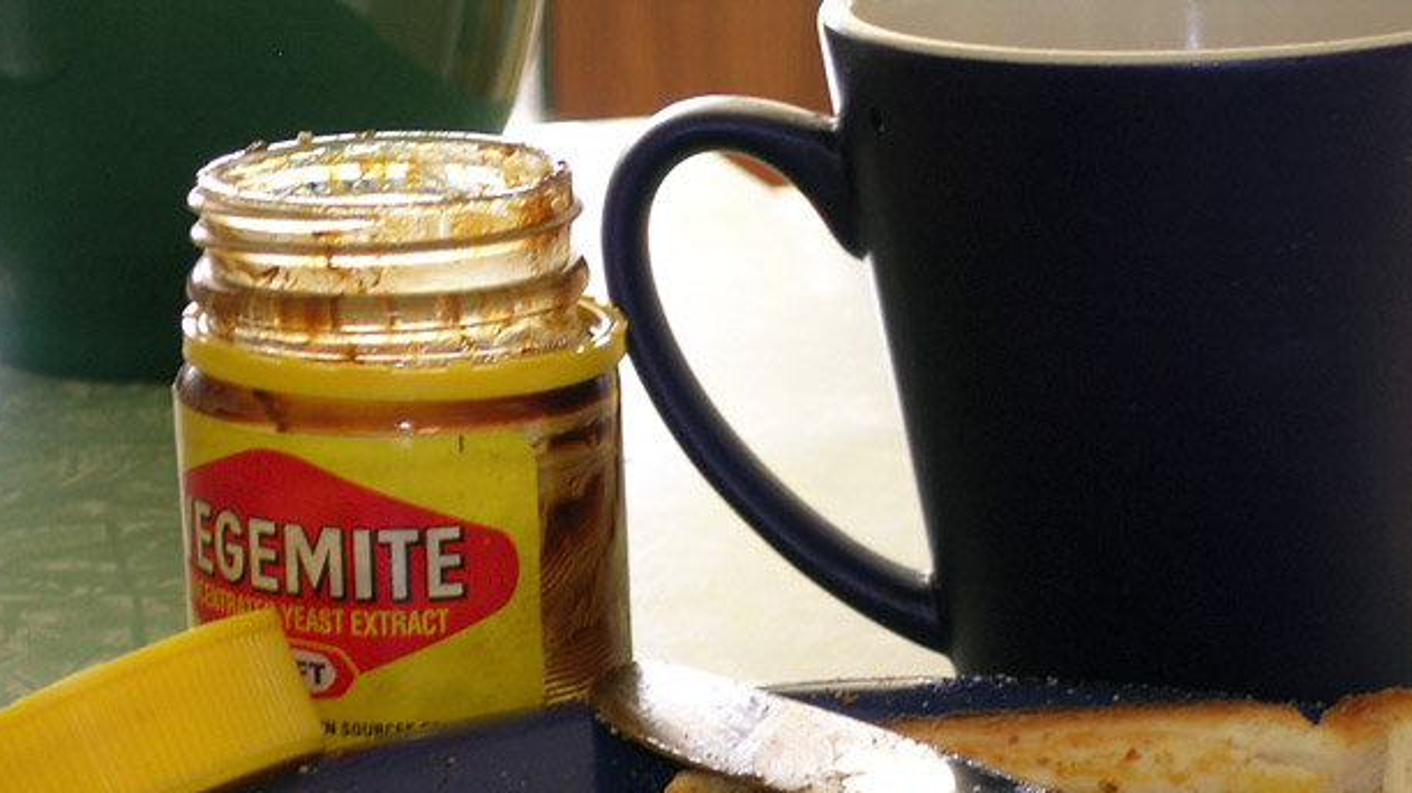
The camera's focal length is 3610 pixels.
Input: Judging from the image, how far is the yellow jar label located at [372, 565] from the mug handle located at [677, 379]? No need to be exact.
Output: It's about 8 cm.
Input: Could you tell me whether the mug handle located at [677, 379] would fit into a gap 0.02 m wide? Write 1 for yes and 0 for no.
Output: 0
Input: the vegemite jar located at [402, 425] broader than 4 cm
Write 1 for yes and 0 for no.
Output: 1
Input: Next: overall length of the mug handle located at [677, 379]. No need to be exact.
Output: Around 8 cm long.
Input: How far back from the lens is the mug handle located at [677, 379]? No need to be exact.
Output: Approximately 53 cm.
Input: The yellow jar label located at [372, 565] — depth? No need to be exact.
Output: Around 47 cm.
